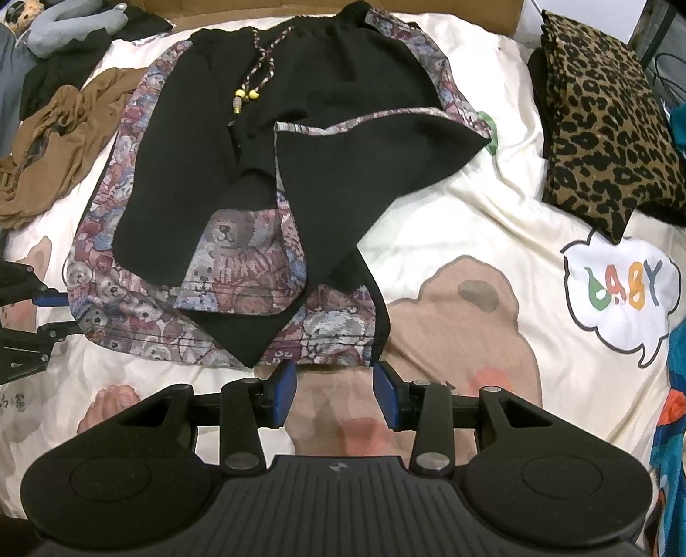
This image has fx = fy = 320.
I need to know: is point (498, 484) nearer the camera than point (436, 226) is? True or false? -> true
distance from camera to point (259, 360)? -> ~20.4 centimetres
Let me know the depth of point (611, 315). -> ~22.2 centimetres
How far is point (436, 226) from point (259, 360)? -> ~17.5 centimetres
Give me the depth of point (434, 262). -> ~25.1 centimetres
